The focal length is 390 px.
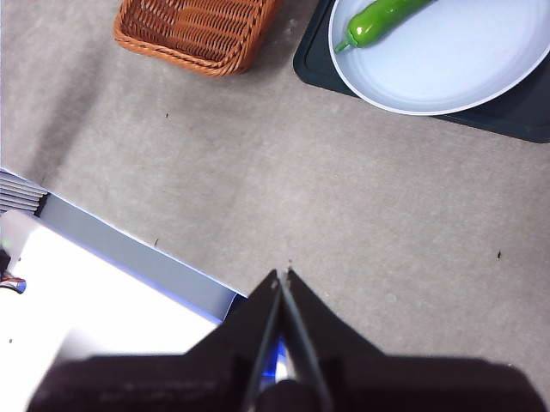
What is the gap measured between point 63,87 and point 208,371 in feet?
2.071

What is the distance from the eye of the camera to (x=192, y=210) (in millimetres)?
442

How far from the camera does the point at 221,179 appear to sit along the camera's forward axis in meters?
0.436

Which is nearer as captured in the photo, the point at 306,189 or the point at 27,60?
the point at 306,189

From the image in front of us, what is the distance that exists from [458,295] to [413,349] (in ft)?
0.194

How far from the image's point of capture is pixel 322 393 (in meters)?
0.072

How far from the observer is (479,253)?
32.6 cm

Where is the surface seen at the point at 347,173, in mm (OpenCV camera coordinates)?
(65, -31, 383)

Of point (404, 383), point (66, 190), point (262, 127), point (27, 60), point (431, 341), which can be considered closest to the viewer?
point (404, 383)

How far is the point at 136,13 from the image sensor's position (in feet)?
1.552

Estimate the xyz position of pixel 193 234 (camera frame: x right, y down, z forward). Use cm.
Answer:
(-9.9, 3.4, 43.5)

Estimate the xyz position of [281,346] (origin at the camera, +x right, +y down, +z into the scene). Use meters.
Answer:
(0.000, 0.043, 0.119)

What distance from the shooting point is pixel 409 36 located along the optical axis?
1.255ft

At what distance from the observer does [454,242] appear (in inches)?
13.17

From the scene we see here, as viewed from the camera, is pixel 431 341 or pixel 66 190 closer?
pixel 431 341

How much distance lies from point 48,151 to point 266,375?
1.882ft

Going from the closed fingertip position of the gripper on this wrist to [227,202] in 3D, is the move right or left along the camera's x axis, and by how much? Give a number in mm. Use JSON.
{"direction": "left", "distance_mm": 61}

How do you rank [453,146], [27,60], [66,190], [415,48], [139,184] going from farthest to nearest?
[27,60], [66,190], [139,184], [415,48], [453,146]

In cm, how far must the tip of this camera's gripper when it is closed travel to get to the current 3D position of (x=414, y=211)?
25.9

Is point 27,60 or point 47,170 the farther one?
point 27,60

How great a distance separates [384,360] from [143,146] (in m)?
0.483

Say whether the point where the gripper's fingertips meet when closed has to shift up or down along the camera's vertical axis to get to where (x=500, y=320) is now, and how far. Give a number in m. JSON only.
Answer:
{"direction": "down", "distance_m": 0.063}

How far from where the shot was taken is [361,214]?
1.211ft

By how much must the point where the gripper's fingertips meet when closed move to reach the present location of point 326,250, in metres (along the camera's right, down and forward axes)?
(0.042, 0.015, 0.252)

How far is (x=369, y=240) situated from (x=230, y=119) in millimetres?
212

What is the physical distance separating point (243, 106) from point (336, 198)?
0.519ft

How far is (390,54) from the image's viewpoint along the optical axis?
1.267 ft
